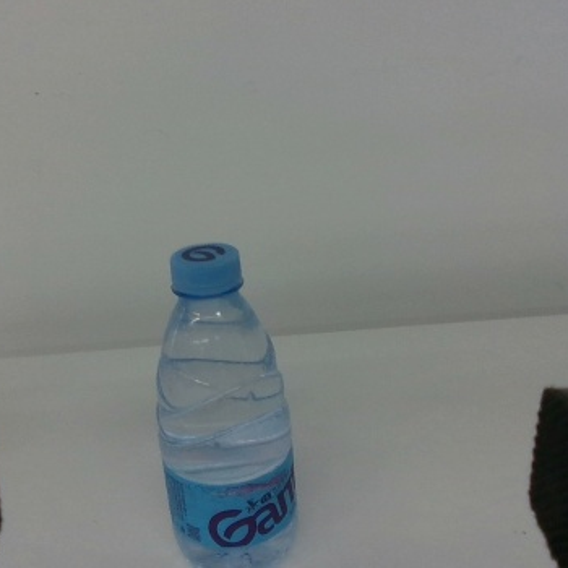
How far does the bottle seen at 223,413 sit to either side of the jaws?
Left 1.2 centimetres
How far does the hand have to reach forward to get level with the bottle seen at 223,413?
Around 18.0 centimetres
